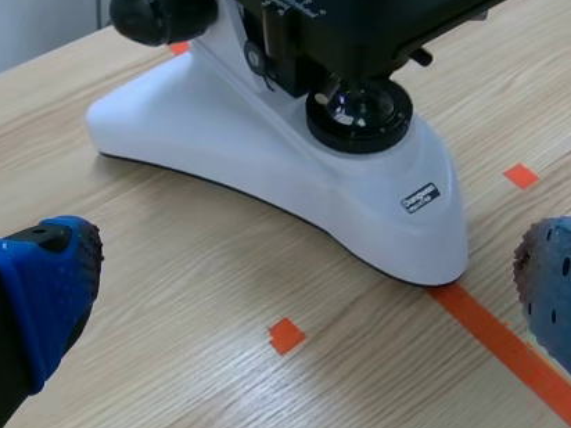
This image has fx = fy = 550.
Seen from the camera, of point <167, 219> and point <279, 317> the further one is point <167, 219>.
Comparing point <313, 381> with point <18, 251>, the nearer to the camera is point <18, 251>.
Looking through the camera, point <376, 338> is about 32.8 cm away.
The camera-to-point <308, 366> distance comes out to 31.8 cm.
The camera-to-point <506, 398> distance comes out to 30.2 cm.
